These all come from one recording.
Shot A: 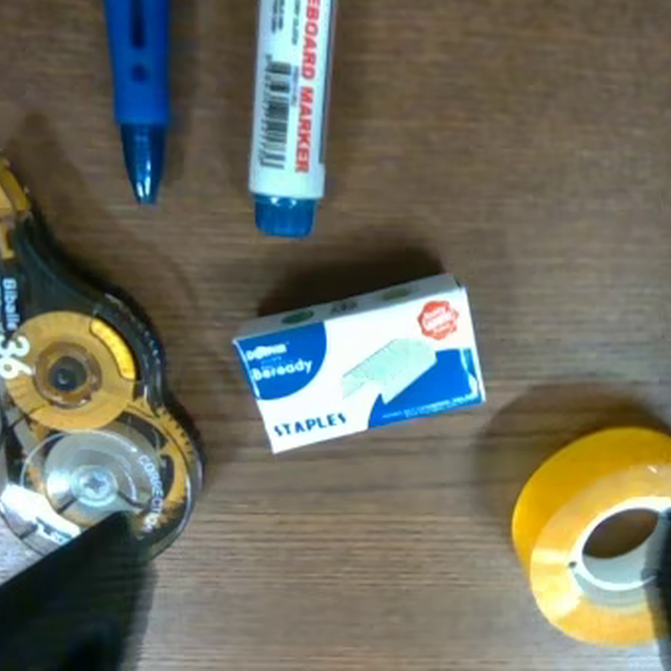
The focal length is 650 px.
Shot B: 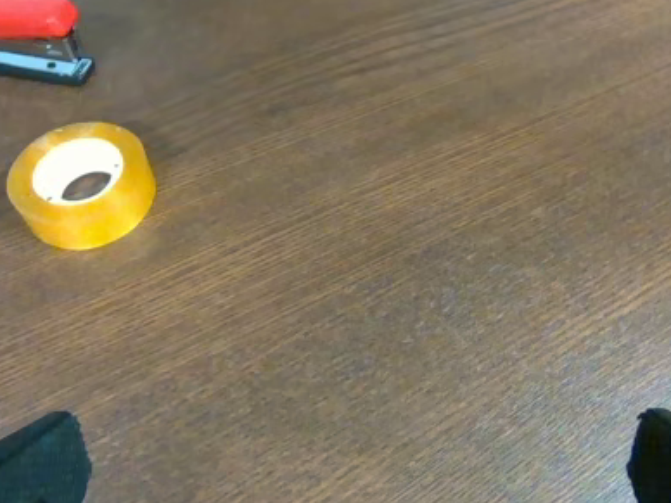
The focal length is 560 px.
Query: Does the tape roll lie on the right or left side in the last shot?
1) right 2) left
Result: 2)
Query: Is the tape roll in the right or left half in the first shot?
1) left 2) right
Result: 2)
